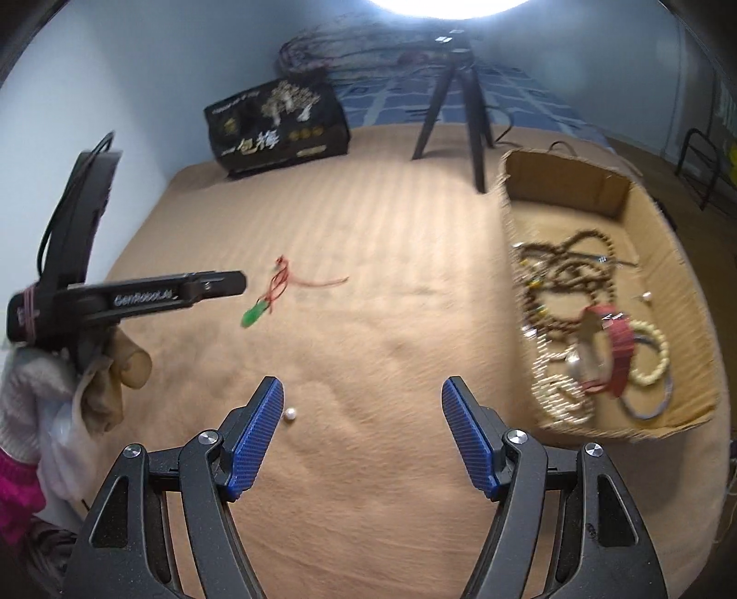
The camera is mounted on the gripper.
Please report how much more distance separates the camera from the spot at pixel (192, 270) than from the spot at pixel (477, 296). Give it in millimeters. 105
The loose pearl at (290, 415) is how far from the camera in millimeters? 190
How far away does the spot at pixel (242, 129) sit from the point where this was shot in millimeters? 377
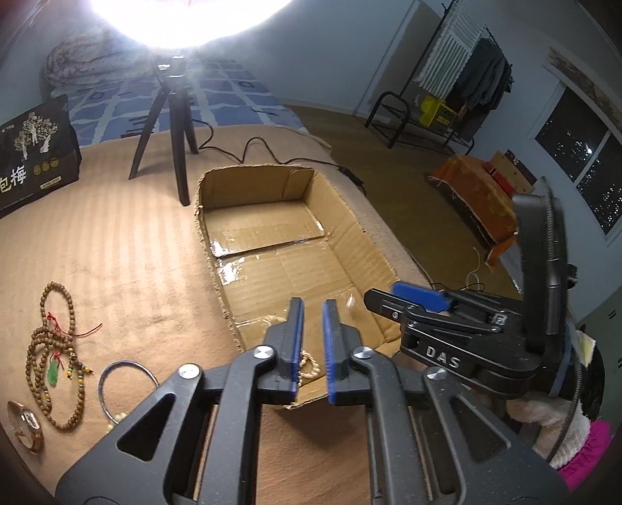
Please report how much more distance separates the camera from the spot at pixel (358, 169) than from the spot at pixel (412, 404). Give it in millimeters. 1170
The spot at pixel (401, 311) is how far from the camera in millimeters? 155
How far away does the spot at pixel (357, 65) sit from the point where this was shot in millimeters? 1475
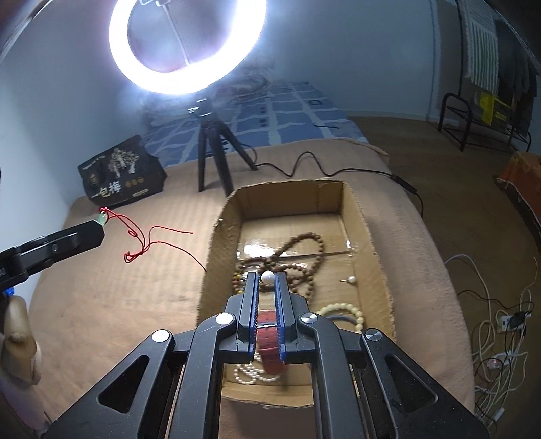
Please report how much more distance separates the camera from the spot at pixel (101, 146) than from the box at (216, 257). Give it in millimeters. 426
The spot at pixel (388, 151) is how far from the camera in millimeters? 1017
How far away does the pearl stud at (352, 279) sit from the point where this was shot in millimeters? 231
